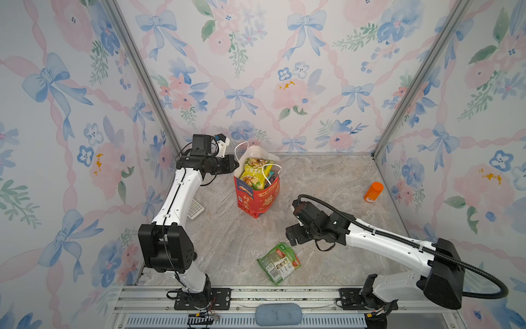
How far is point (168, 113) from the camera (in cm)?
105.1
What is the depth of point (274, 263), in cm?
82.2
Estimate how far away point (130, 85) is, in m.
0.825
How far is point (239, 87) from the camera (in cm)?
96.1
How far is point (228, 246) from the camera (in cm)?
88.0
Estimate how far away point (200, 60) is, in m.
0.870
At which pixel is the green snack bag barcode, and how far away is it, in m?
(280, 261), 0.829 m
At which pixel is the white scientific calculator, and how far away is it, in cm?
(196, 209), 97.9 cm
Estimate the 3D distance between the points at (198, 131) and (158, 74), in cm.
33.0
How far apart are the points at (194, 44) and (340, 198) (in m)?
0.951
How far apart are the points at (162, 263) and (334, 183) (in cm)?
89.2
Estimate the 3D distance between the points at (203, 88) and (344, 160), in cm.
85.6
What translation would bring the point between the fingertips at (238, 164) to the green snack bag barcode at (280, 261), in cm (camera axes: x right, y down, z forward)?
17.4, 39.5, -0.8
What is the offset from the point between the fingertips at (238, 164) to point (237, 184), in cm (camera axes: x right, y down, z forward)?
-0.1, 8.2, -0.2
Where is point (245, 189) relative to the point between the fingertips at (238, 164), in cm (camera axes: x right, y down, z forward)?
2.9, 10.1, -1.1
